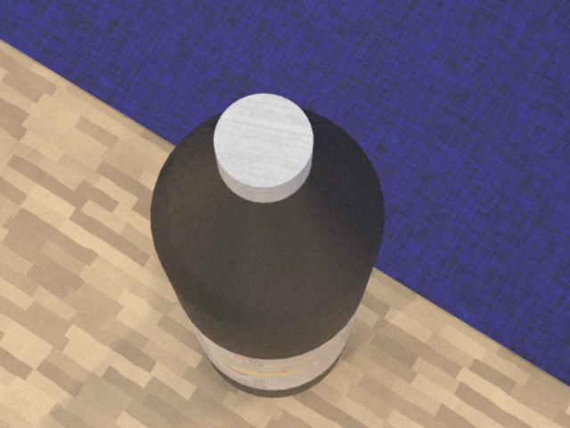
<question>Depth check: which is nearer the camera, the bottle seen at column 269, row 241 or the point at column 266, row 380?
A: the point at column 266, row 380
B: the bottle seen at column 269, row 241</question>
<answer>B: the bottle seen at column 269, row 241</answer>
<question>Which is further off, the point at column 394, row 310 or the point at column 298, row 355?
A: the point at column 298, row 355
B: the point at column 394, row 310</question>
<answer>B: the point at column 394, row 310</answer>
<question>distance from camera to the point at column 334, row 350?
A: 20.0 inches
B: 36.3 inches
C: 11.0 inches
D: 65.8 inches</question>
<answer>A: 20.0 inches</answer>
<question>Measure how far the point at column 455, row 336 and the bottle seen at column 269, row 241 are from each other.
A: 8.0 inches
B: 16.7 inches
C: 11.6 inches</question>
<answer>C: 11.6 inches</answer>
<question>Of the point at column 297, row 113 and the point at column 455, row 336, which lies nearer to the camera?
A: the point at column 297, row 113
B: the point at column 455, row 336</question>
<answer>A: the point at column 297, row 113</answer>
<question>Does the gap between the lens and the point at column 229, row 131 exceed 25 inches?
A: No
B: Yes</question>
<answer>A: No</answer>
